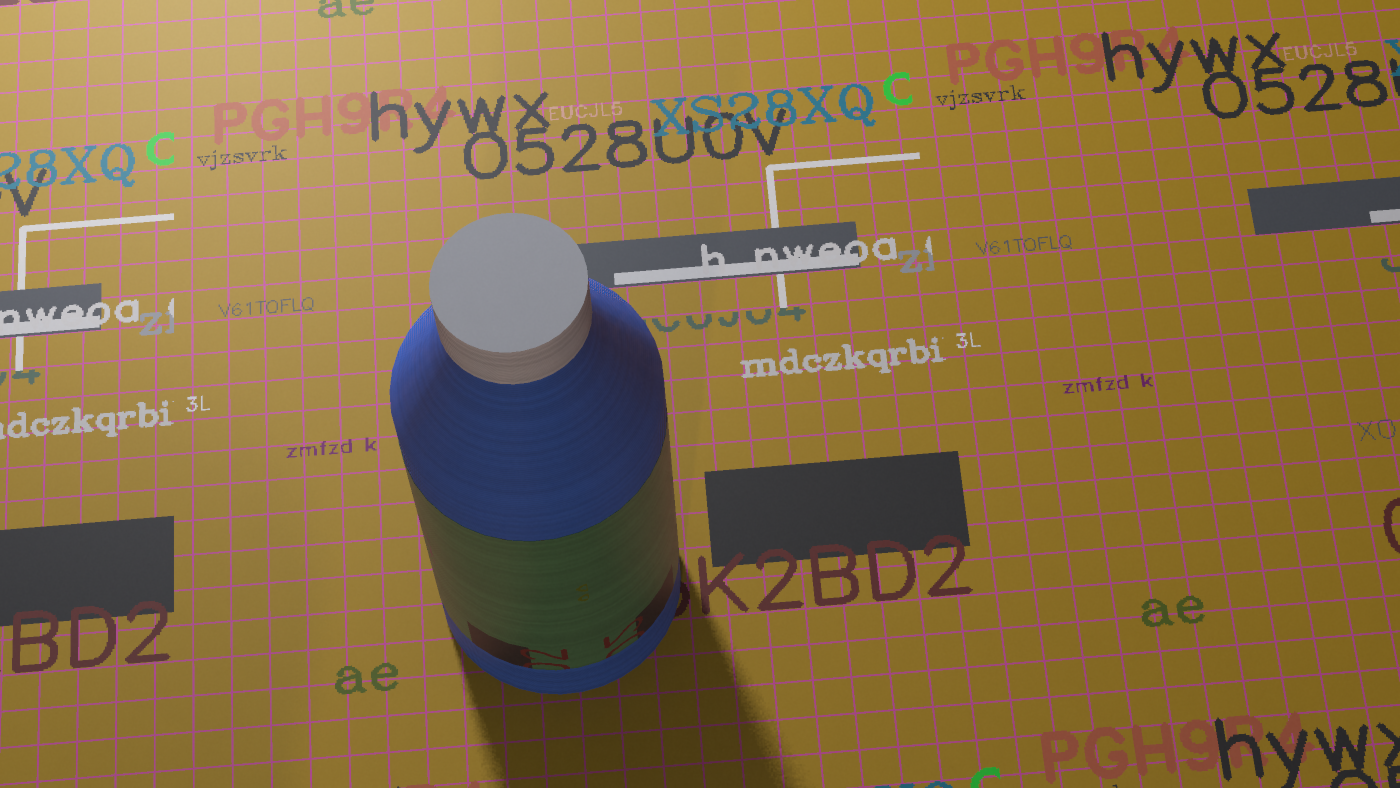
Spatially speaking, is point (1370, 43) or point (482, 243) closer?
point (482, 243)

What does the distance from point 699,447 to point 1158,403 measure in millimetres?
109

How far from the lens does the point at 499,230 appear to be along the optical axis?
574 millimetres

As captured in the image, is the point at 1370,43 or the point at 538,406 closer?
the point at 538,406

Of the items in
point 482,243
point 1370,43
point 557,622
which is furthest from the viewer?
point 1370,43

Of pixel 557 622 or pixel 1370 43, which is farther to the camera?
pixel 1370 43

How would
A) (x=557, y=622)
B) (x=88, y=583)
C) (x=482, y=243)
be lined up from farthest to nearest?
(x=88, y=583) > (x=557, y=622) > (x=482, y=243)

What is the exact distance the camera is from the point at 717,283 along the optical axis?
73.1 cm

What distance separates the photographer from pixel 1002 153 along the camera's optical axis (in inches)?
29.33

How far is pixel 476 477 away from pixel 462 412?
0.049ft

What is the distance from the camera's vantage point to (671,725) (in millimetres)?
680

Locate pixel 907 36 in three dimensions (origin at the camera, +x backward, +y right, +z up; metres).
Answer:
(-0.761, 0.052, 0.090)

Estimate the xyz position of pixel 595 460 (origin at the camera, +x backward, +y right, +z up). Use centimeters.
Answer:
(-59.3, -2.0, -1.3)

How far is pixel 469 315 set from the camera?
0.566 meters

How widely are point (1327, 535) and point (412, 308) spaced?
223 millimetres

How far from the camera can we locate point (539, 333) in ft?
1.851

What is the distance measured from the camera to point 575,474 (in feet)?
1.945

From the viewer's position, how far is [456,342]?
0.566 m

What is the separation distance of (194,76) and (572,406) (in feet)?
0.724

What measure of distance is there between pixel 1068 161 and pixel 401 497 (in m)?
0.183

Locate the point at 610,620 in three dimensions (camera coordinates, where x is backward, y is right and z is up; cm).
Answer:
(-65.4, -1.9, -4.9)

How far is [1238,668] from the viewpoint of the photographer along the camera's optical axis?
68.2cm

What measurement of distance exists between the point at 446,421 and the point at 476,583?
0.058 metres
